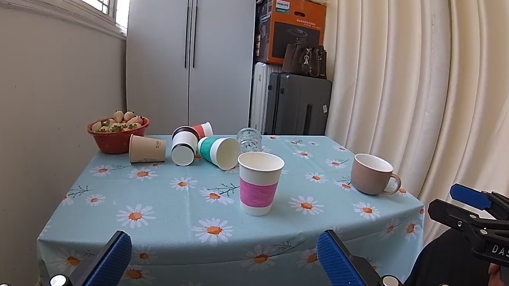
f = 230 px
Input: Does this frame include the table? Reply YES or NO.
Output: YES
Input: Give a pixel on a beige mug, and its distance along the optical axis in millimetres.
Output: <372, 174>, 426 millimeters
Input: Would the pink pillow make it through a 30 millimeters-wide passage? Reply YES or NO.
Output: Not visible
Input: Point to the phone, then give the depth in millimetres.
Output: Can't see any phone
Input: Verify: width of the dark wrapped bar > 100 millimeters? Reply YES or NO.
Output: Not in the image
